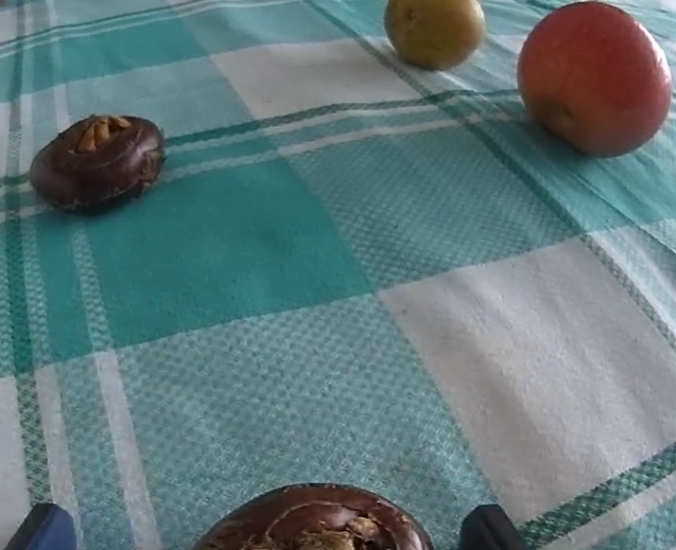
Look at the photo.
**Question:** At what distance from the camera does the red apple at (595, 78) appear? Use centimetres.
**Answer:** 20.3 centimetres.

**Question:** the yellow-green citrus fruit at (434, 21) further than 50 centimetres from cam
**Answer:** No.

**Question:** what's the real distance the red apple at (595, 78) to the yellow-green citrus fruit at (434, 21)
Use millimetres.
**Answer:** 87 millimetres.

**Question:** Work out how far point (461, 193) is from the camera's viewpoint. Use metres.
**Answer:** 0.202 metres.

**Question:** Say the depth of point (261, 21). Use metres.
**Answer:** 0.316 metres.

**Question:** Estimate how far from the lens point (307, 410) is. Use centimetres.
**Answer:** 13.4 centimetres.

